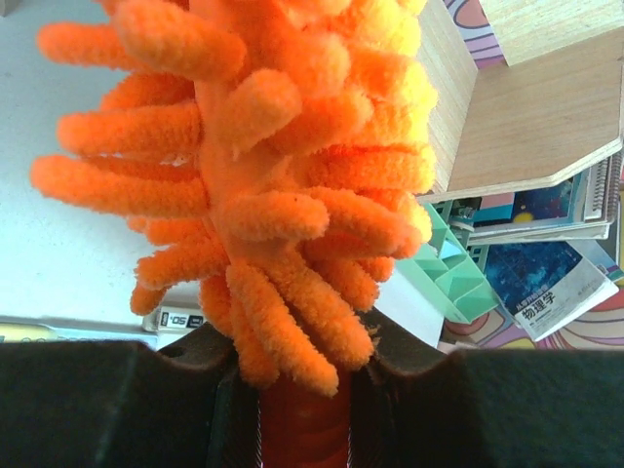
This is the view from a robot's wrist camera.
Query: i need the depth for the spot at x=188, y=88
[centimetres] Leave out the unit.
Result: 7.8
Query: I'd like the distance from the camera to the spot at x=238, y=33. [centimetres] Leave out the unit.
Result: 6.4
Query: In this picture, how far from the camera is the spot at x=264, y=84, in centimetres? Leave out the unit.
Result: 6.2
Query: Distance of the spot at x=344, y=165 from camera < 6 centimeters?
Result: No
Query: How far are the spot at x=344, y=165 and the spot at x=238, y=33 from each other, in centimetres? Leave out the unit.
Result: 3.0
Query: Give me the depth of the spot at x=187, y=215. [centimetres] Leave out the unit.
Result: 7.7
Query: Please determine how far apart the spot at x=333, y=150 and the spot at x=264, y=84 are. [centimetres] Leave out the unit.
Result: 2.1
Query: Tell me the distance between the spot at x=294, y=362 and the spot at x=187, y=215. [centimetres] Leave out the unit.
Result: 3.5
